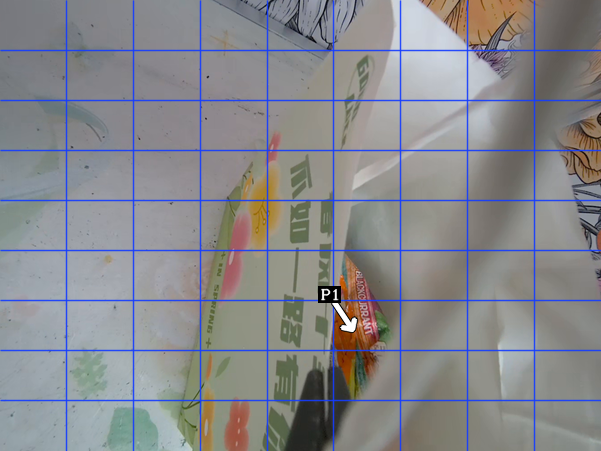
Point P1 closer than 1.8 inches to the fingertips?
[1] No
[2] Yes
1

